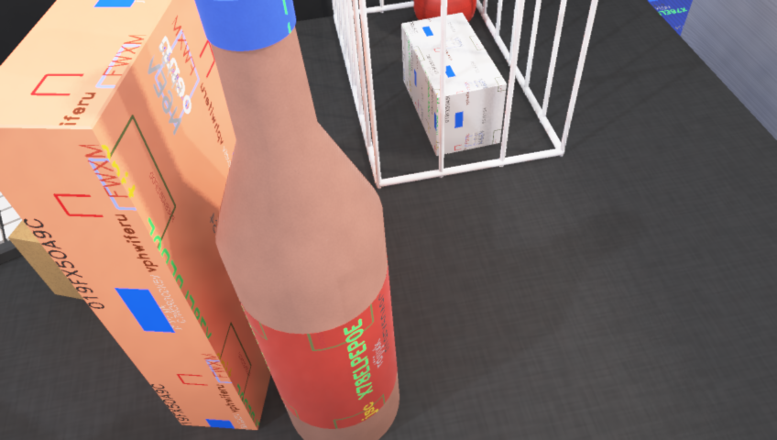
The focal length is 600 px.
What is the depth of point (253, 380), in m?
0.389
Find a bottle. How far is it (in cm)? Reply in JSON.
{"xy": [301, 233], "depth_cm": 23.9}
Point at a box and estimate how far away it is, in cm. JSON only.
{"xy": [464, 83], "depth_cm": 52.3}
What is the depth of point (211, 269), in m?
0.313
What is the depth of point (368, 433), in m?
0.377
